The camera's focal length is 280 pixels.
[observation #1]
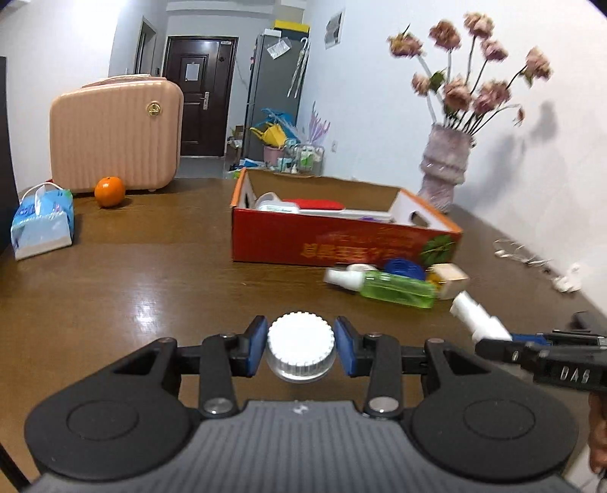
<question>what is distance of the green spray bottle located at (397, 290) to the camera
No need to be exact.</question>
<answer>I'd say 0.31 meters.</answer>
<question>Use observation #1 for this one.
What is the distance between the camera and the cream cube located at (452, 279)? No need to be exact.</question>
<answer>I'd say 0.33 meters.</answer>
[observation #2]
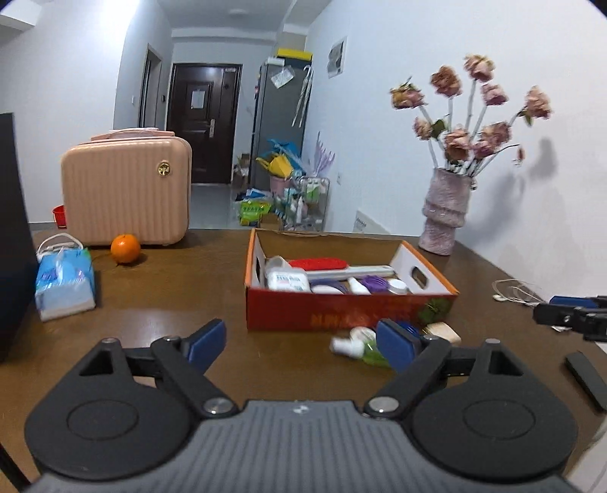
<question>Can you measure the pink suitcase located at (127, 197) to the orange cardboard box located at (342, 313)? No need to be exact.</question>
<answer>Roughly 0.48 meters.</answer>
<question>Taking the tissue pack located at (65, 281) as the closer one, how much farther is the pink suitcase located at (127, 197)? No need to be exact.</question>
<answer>Approximately 0.19 meters.</answer>
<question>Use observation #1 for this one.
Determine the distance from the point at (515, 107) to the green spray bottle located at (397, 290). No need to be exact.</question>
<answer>Somewhere around 0.78 meters.</answer>
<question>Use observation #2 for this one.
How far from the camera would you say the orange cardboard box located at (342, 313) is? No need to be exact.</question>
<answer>Around 0.39 meters.</answer>
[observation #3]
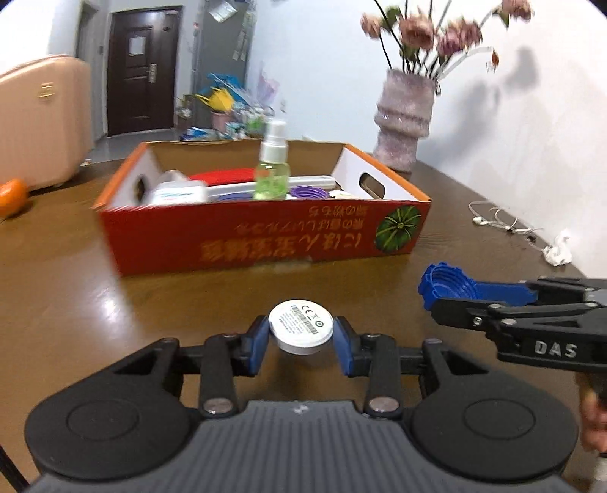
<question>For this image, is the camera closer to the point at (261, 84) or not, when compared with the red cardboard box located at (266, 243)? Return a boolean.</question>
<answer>False</answer>
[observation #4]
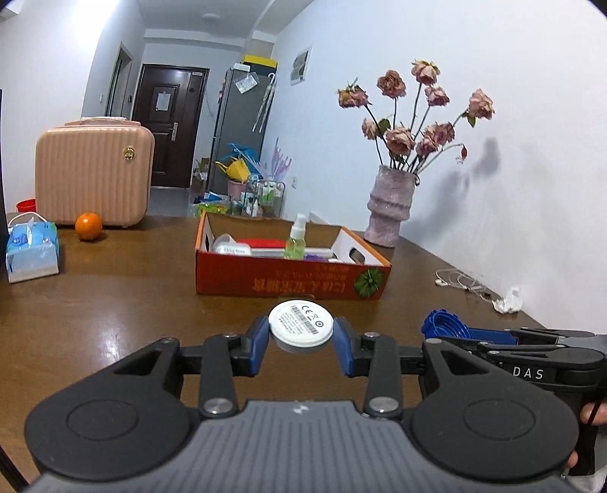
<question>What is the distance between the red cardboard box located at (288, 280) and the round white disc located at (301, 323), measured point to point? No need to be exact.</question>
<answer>My estimate is 0.30 meters.</answer>
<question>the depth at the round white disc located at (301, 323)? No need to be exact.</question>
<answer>The camera is 0.14 meters from the round white disc located at (301, 323).</answer>
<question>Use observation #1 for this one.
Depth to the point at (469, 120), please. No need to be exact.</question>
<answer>It's roughly 0.59 meters from the lens.</answer>
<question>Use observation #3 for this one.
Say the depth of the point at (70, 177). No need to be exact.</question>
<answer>I'd estimate 0.37 meters.</answer>
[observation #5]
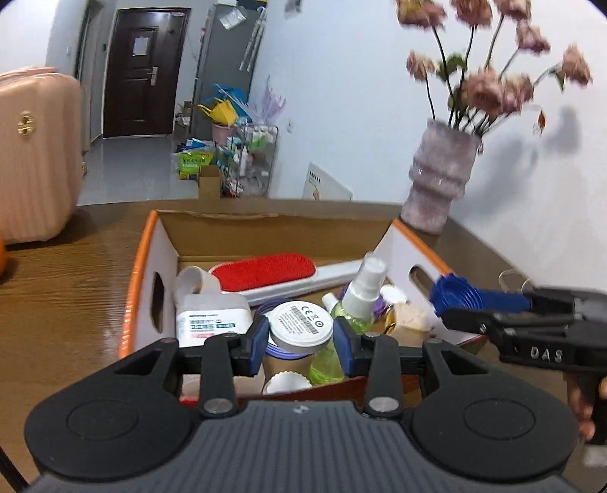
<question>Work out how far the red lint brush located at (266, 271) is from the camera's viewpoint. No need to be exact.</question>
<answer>About 0.31 meters.</answer>
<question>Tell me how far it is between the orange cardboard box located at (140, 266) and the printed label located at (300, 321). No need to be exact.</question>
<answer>Just about 0.15 meters.</answer>
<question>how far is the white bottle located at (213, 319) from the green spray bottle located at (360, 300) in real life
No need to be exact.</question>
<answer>About 0.12 meters, straight-line.</answer>
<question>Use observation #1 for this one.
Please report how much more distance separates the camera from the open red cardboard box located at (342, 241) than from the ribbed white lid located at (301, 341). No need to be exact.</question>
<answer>It's 0.22 meters farther away.</answer>
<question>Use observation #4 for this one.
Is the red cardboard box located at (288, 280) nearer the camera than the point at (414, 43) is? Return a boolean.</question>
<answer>True</answer>
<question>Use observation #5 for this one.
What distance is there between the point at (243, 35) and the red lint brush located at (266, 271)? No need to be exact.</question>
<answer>It comes to 2.93 meters.</answer>
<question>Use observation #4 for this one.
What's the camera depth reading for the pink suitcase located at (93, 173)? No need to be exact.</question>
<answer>It's about 0.49 meters away.</answer>
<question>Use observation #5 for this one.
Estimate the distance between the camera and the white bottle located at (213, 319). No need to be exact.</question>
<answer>The depth is 0.22 meters.</answer>
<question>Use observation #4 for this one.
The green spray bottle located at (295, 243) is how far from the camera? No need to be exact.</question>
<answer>Around 0.46 meters.</answer>
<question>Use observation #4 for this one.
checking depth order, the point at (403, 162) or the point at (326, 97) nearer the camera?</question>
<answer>The point at (403, 162) sits closer.</answer>
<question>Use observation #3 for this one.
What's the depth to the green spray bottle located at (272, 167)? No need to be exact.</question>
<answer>Roughly 0.25 meters.</answer>
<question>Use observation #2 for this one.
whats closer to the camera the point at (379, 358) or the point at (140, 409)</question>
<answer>The point at (140, 409) is closest.</answer>
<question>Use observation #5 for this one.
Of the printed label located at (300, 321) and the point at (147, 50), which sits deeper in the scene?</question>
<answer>The point at (147, 50) is deeper.</answer>
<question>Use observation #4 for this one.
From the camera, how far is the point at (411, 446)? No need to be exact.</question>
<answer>0.05 meters or so.</answer>
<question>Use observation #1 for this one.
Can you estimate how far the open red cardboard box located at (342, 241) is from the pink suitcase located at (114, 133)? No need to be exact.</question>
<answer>roughly 0.49 meters</answer>
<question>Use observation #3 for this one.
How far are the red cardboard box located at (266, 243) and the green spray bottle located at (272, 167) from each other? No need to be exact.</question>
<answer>That's roughly 0.07 meters.</answer>
